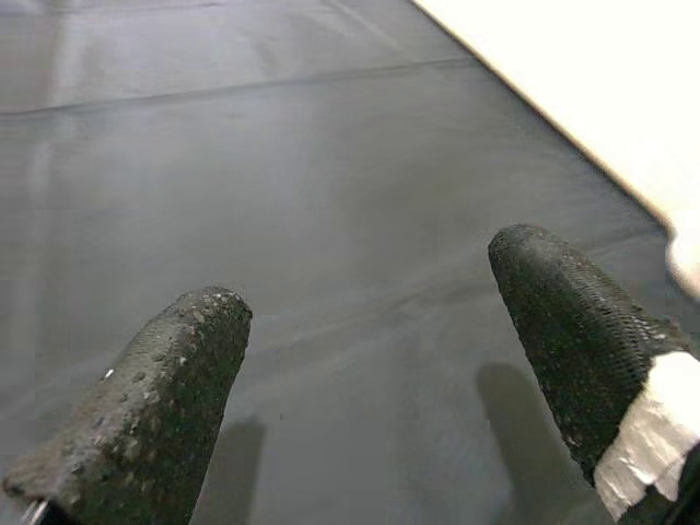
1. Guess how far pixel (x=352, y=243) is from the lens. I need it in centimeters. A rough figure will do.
approximately 20 cm
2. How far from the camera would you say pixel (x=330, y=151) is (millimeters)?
approximately 250 mm
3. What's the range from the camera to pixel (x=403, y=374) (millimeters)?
approximately 151 mm
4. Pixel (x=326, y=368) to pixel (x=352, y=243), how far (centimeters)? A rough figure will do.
approximately 6 cm
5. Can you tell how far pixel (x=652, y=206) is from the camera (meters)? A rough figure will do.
approximately 0.22 m
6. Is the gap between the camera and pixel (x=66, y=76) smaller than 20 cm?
no
